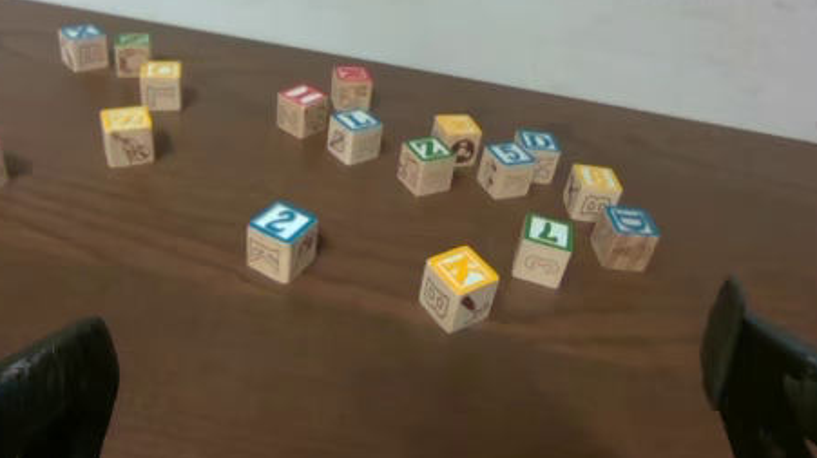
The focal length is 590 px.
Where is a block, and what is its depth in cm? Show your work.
Location: (459, 281)
Edges: (428, 259), (484, 316)
Span in the image = sqrt((484 - 428)**2 + (316 - 259)**2) = 80 px
Real span ~ 4.5 cm
Distance = focal length * real span / span in the image = 590 * 4.5 / 80 = 33.2 cm
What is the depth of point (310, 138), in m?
0.474
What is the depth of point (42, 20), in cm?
59.5
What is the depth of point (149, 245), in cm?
34.6
